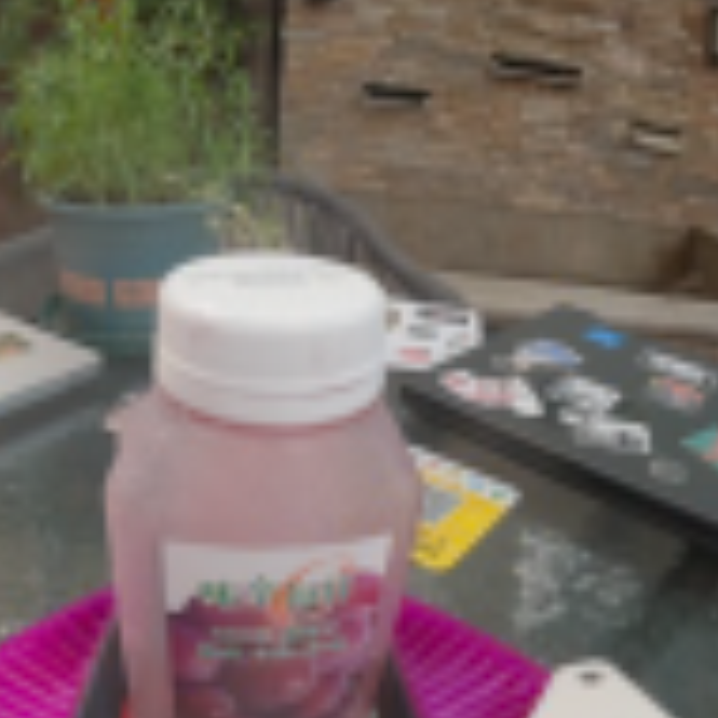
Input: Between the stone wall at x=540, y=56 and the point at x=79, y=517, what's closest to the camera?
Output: The point at x=79, y=517.
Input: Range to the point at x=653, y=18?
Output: 2.84 m.
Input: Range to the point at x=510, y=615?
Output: 0.27 m.
